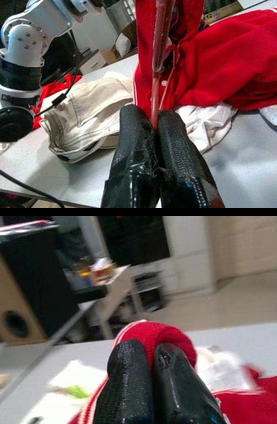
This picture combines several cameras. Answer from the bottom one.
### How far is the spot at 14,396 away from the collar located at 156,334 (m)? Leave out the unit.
0.584

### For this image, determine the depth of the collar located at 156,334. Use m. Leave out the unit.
0.093

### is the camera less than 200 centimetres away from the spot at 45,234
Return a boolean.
true

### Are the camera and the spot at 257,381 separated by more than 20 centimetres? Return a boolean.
true

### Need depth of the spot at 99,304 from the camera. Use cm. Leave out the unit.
107.4

